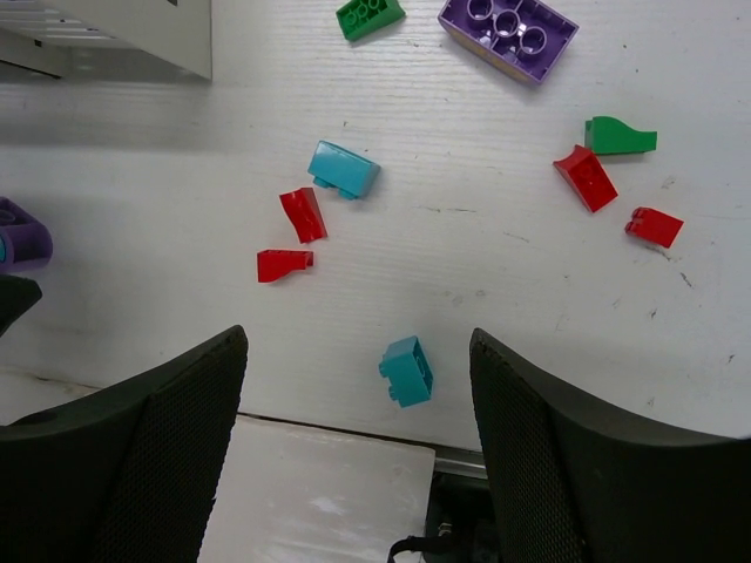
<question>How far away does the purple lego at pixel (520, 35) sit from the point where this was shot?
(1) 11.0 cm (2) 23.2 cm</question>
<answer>2</answer>
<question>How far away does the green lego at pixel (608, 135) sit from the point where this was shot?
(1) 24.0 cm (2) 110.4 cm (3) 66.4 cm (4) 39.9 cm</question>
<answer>1</answer>
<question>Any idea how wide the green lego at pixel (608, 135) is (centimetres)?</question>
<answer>1.6 cm</answer>
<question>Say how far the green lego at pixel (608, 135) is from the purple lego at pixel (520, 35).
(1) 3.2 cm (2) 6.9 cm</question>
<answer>2</answer>
